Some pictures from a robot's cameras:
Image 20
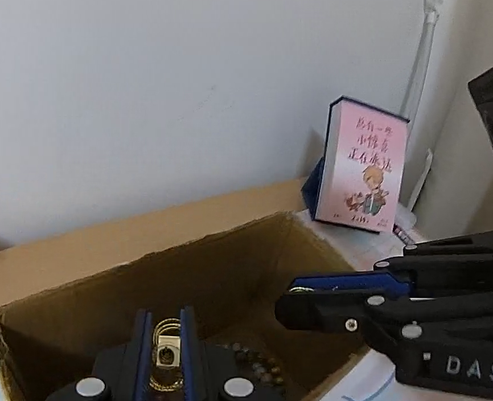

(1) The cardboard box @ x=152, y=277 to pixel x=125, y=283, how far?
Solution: 15 mm
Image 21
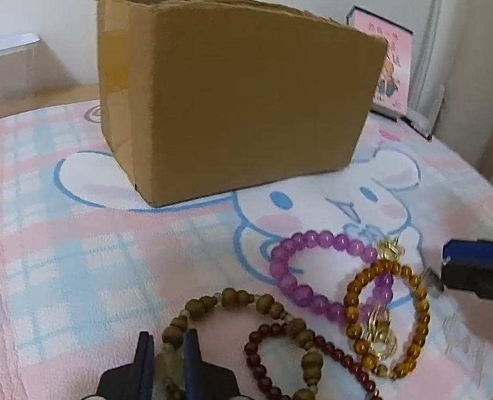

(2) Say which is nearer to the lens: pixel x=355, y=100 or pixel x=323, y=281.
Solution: Pixel x=323, y=281
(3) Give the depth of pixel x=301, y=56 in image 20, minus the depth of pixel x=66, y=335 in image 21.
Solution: 323 mm
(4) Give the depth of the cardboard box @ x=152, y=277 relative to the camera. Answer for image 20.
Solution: 165 mm
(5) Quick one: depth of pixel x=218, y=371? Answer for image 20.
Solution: 83 mm
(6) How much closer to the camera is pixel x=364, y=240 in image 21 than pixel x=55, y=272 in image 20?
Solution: 74 mm
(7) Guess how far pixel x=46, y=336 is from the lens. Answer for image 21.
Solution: 106 mm
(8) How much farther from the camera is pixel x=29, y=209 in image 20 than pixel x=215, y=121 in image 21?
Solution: 125 mm
